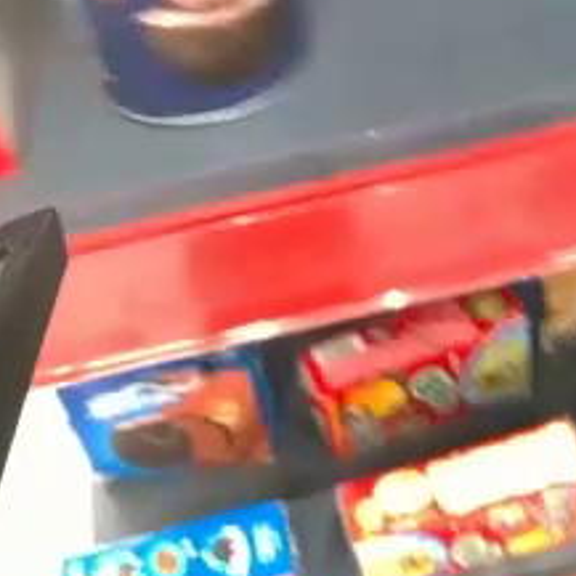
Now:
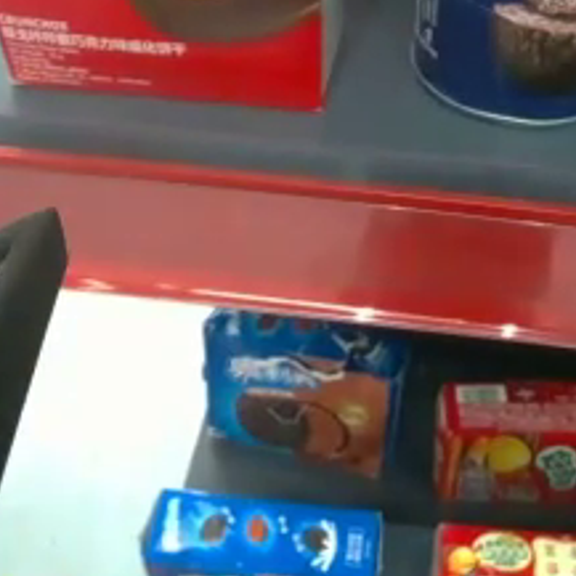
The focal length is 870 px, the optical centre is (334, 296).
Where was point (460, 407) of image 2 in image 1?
[323, 368]
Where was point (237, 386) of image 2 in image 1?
[105, 426]
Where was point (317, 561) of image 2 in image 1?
[232, 569]
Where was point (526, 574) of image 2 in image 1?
[431, 505]
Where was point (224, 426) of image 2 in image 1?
[108, 468]
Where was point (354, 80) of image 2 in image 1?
[45, 127]
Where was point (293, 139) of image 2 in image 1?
out of view
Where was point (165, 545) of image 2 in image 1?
out of view
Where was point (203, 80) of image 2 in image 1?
out of view
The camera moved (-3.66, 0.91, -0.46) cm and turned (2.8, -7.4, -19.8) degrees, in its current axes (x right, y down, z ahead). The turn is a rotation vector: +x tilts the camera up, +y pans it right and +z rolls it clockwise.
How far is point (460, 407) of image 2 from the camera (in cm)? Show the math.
Match in image 1: (323, 368)
Lens distortion: small
Without the rotation = (323, 368) rotated by (-2.8, 7.4, 19.8) degrees = (402, 422)
Disparity in x = 402 - 460 = -58 px
Pixels from centre = 402 - 334 = 68 px
Depth = (focal length * move right - pixels from centre * move ahead) / disparity = (870 * (-3.66) - 68 * (-0.46)) / (-58) = (-3184.2 - (-31.28)) / (-58) = -3152.92 / (-58) = 54.4 cm
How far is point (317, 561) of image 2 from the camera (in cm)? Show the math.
Match in image 1: (232, 569)
Lens distortion: small
Without the rotation = (232, 569) rotated by (-2.8, 7.4, 19.8) degrees = (248, 580)
Disparity in x = 248 - 317 = -69 px
Pixels from centre = 248 - 334 = -86 px
Depth = (focal length * move right - pixels from centre * move ahead) / disparity = (870 * (-3.66) - (-86) * (-0.46)) / (-69) = (-3184.2 - 39.56) / (-69) = -3223.76 / (-69) = 46.7 cm
